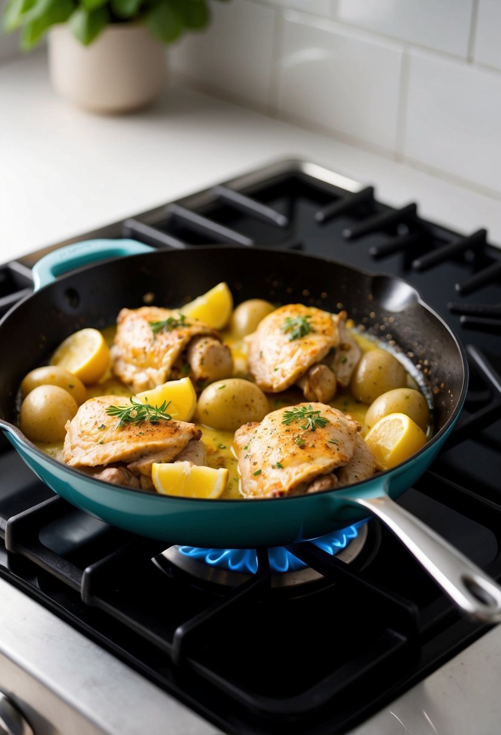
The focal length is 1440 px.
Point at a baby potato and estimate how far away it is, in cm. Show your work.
Position in the image: (231, 404)
Endpoints: (197, 408), (268, 400)
Size in the image = sqrt((268 - 197)^2 + (408 - 400)^2) = 71 px
True size: about 5.5 cm
Depth = focal length * true size / size in the image = 1440 * 5.5 / 71 = 111.5 cm
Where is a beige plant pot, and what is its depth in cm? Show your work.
Position in the image: (107, 67)
Endpoints: (48, 63), (164, 72)
Size in the image = sqrt((164 - 48)^2 + (72 - 63)^2) = 116 px
True size: about 12.4 cm
Depth = focal length * true size / size in the image = 1440 * 12.4 / 116 = 153.9 cm
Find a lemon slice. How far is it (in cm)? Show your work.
Position in the image: (188, 480)
Endpoints: (151, 476), (225, 483)
Size in the image = sqrt((225 - 151)^2 + (483 - 476)^2) = 74 px
True size: about 5.1 cm
Depth = focal length * true size / size in the image = 1440 * 5.1 / 74 = 99.2 cm
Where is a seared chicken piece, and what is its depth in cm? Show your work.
Position in the image: (123, 439)
Endpoints: (66, 435), (198, 438)
Size in the image = sqrt((198 - 66)^2 + (438 - 435)^2) = 132 px
True size: about 9.3 cm
Depth = focal length * true size / size in the image = 1440 * 9.3 / 132 = 101.5 cm
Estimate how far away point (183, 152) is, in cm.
151.9
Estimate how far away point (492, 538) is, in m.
1.009
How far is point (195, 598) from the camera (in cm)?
95.6
